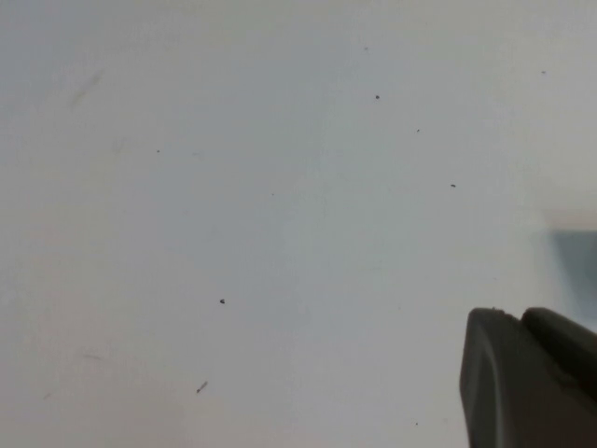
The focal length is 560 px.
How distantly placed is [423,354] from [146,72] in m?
0.290

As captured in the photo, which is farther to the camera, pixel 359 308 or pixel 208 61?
pixel 208 61

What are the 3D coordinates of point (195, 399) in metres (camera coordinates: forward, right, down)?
(0.246, -0.043, 0.073)

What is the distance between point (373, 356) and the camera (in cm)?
25.4

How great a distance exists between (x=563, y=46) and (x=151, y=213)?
0.328 metres

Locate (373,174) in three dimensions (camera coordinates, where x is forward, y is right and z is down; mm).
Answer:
(337, 47, -35)

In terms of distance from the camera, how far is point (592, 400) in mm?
77

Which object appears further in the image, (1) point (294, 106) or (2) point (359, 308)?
(1) point (294, 106)

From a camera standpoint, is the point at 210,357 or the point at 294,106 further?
the point at 294,106

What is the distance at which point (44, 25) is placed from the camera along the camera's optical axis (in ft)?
1.520

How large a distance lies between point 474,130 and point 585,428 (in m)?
0.318

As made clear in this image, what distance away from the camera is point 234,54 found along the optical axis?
43.0 cm

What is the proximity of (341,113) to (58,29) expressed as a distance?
0.249m

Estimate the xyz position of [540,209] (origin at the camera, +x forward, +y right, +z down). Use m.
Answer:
(0.308, 0.133, -0.012)

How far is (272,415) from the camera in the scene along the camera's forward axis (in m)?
0.238

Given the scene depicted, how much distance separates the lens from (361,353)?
0.837 feet

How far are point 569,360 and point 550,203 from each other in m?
0.246

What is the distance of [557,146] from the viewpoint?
347 mm

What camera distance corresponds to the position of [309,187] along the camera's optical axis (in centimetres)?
33.2

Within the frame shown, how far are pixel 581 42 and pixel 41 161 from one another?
0.395 m

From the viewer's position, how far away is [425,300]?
27.3 centimetres
